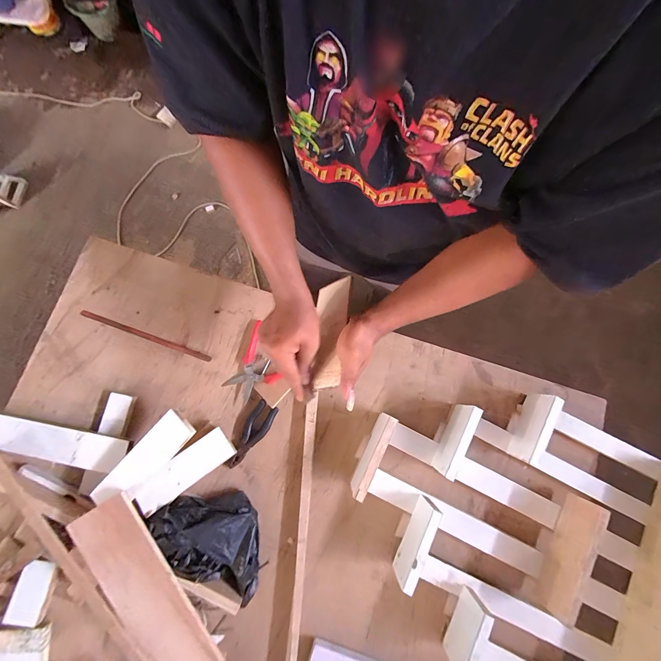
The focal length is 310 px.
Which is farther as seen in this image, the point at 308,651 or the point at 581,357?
the point at 581,357

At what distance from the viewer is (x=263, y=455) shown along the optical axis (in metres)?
0.641

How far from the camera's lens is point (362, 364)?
1.405 ft

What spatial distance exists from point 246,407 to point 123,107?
169.9 centimetres

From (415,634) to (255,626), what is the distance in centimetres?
30.0

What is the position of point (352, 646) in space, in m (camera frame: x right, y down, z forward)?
(0.041, 0.581, 0.576)

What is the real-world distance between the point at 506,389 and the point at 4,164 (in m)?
2.198

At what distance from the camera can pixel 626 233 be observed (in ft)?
0.893

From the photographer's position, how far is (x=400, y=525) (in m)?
0.621

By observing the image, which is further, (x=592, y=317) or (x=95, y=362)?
(x=592, y=317)

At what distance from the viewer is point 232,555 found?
1.858 ft

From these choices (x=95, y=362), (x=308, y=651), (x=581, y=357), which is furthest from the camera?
(x=581, y=357)

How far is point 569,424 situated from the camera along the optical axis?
0.648 m

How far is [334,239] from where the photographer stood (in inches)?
17.95

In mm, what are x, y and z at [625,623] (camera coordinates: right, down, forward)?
(528, 525, 559)

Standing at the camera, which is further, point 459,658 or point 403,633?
point 403,633

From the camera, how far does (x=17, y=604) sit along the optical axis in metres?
0.551

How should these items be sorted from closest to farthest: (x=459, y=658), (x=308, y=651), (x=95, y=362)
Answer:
(x=459, y=658) < (x=308, y=651) < (x=95, y=362)

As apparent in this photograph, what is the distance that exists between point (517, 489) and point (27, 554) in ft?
3.029

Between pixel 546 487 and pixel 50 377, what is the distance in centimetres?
104.1

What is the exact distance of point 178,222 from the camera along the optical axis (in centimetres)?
142.3

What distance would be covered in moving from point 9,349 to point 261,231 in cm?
159.4

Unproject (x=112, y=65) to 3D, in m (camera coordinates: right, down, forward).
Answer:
(-1.027, -1.247, 1.471)
